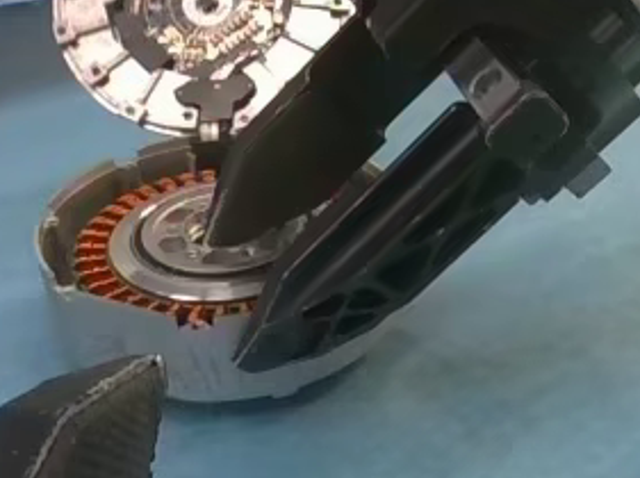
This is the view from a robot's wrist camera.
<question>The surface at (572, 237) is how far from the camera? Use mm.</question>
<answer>Approx. 268 millimetres.</answer>
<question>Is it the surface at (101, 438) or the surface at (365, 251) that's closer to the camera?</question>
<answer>The surface at (101, 438).</answer>
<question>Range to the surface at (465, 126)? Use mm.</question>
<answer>Approx. 165 millimetres.</answer>
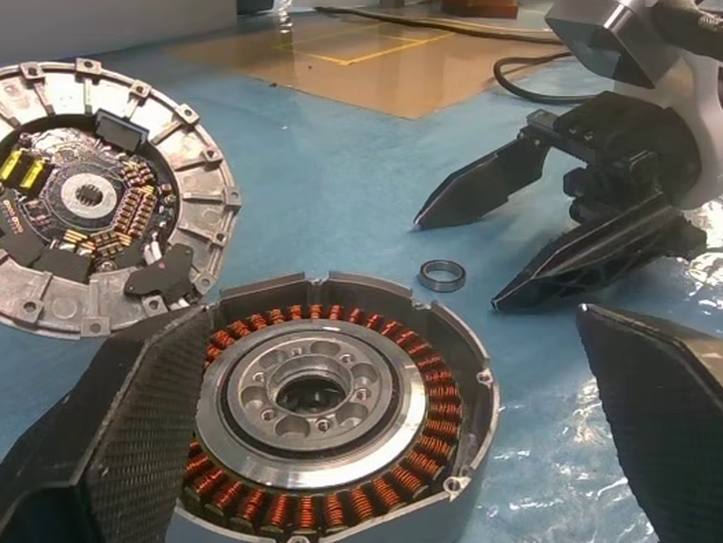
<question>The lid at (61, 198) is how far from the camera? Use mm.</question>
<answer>Approx. 153 millimetres.</answer>
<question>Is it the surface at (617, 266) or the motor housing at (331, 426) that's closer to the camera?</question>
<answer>The motor housing at (331, 426).</answer>
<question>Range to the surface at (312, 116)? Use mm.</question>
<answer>Approx. 411 millimetres.</answer>
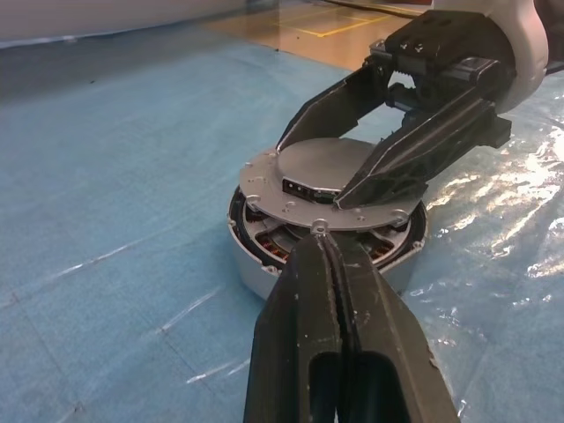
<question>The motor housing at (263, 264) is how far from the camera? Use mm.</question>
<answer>Approx. 141 millimetres.</answer>
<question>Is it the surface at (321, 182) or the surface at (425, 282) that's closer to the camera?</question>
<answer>The surface at (321, 182).</answer>
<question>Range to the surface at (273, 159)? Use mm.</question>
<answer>Approx. 175 millimetres.</answer>
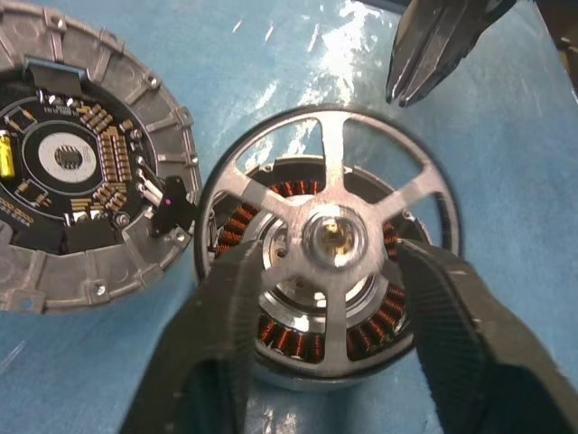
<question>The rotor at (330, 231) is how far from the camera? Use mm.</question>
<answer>Approx. 113 millimetres.</answer>
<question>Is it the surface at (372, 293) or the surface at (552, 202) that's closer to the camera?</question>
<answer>The surface at (372, 293).</answer>
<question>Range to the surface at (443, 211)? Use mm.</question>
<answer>Approx. 115 millimetres.</answer>
